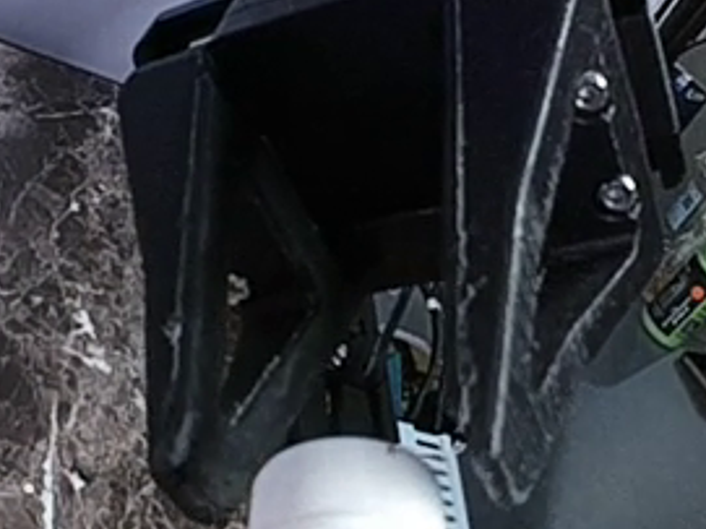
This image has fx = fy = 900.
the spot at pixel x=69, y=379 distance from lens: 17.4 inches
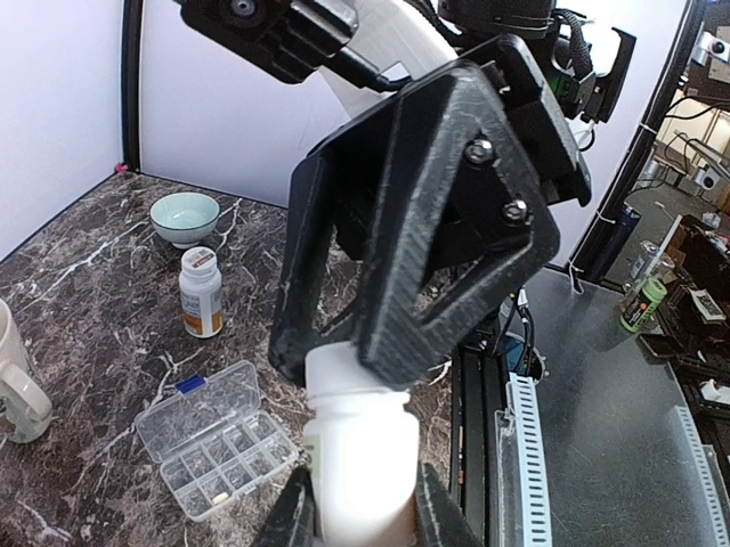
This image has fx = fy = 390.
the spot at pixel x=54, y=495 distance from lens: 10.0 inches
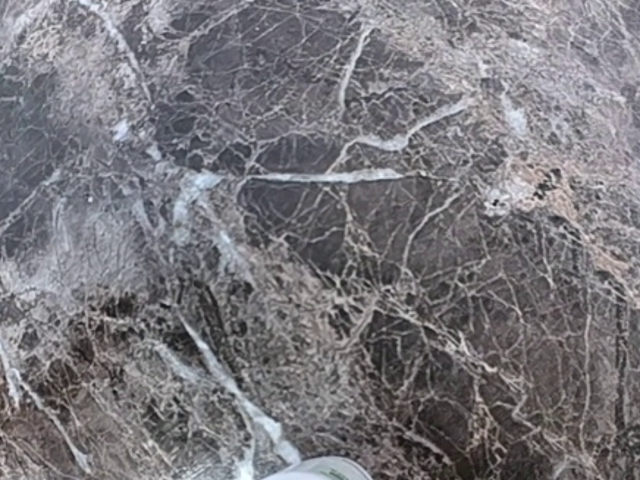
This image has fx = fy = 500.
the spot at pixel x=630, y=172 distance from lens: 5.1 inches
